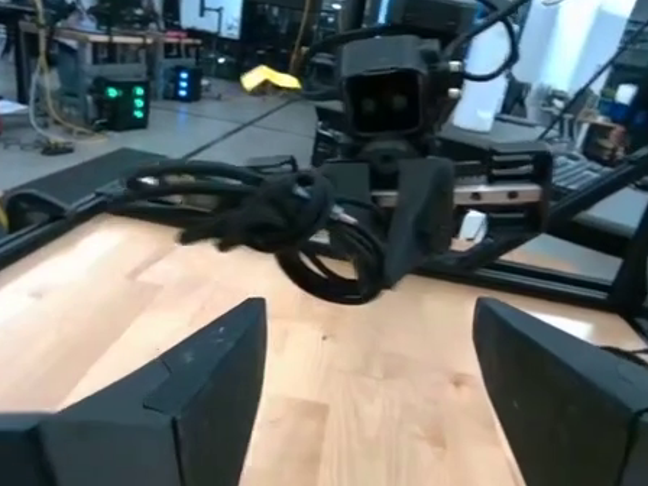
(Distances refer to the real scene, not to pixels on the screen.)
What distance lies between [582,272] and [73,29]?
4.394 meters

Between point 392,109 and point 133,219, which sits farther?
point 133,219

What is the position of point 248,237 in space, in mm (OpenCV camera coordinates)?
(-32, -2, 199)

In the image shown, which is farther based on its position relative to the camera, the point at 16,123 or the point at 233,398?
the point at 16,123

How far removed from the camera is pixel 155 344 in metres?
0.404

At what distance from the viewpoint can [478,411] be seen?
395 millimetres

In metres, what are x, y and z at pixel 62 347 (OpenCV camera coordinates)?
(-0.214, 0.086, 0.381)

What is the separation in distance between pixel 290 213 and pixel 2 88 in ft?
14.786

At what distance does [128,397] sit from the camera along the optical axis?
0.061 m

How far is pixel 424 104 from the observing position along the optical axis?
0.281 m

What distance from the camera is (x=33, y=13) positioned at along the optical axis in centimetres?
352.0

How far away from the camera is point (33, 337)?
38.6cm

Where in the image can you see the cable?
[278,217]

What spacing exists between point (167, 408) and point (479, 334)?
0.230 feet

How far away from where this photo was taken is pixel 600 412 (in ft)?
0.211

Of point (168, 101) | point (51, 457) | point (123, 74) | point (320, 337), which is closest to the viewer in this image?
point (51, 457)

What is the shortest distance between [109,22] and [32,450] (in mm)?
5087

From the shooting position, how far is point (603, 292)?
632 millimetres
